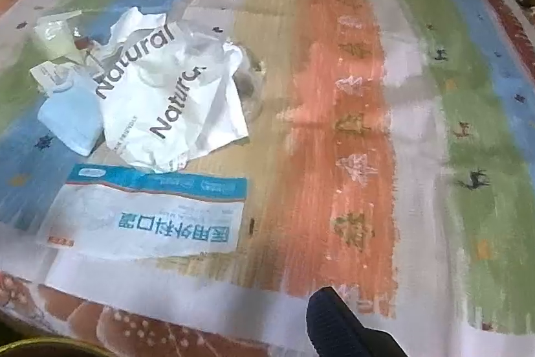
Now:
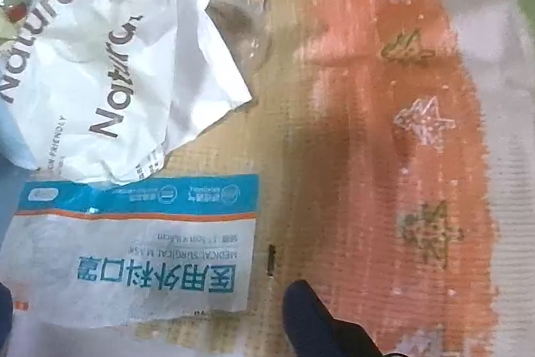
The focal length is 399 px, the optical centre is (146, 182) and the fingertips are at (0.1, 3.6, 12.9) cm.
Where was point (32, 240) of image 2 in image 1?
[82, 199]
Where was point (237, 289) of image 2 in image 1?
[229, 241]
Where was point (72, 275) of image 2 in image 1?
[114, 224]
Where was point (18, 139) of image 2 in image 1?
[83, 129]
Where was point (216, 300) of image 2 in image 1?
[215, 246]
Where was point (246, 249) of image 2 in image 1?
[237, 218]
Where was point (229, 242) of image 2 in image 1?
[226, 214]
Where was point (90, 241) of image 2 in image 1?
[129, 204]
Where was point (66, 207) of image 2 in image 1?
[112, 182]
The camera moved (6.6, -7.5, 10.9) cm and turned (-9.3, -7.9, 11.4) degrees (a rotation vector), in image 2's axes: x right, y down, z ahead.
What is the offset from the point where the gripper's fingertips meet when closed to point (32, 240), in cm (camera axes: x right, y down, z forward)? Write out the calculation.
Match in image 1: (82, 199)
Lens distortion: small
Corrected for the turn = (82, 199) rotated by (9.3, 7.9, -11.4) degrees = (135, 141)
Disparity in x = 135 - 32 = 103 px
Pixels from centre = 135 - 146 = -11 px
Depth = (focal length * move right - pixels from centre * move ahead) / disparity = (399 * 6.6 - (-11) * 10.9) / 103 = (2633.4 - (-119.9)) / 103 = 2753.3 / 103 = 26.7 cm
Right of the camera: about -7.9 cm
Down from the camera: about 4.0 cm
Offset = (right, down, depth) - fingertips = (-7.9, 4.0, 26.7) - (0.1, 3.6, 12.9) = (-8.0, 0.4, 13.8) cm
If I closed now, would that point be between the fingertips? no
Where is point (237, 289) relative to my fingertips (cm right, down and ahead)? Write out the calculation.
Match in image 1: (229, 241)
Lens distortion: small
Corrected for the turn = (229, 241) rotated by (9.3, 7.9, -11.4) degrees = (291, 153)
Disparity in y = 153 - 289 = -136 px
Pixels from centre = 153 - 182 = -29 px
Depth = (focal length * move down - pixels from centre * move ahead) / disparity = (399 * (-7.5) - (-29) * 10.9) / (-136) = (-2992.5 - (-316.1)) / (-136) = -2676.4 / (-136) = 19.7 cm
Right of the camera: about 4.7 cm
Down from the camera: about 5.5 cm
Offset = (right, down, depth) - fingertips = (4.7, 5.5, 19.7) - (0.1, 3.6, 12.9) = (4.6, 1.9, 6.8) cm
If I closed now, would that point be between the fingertips? no
